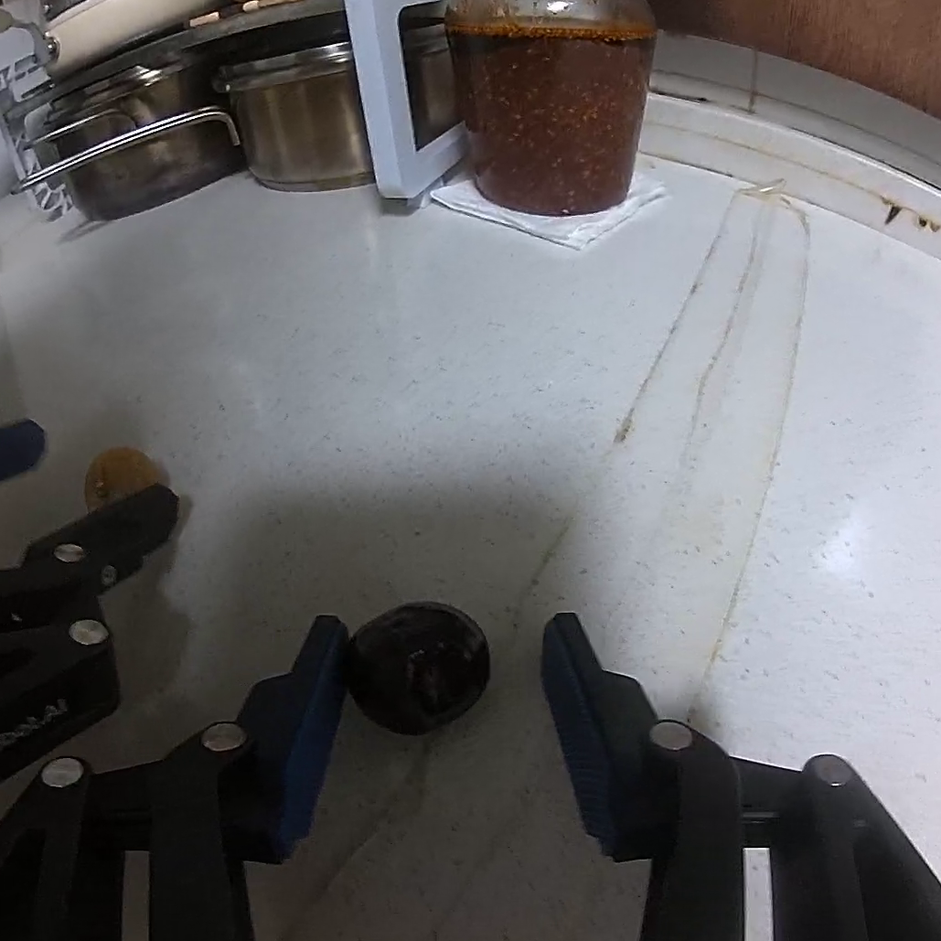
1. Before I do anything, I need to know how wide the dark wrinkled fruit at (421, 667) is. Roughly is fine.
0.03 m
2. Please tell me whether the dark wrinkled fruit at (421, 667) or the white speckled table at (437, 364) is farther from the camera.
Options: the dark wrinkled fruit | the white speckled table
the white speckled table
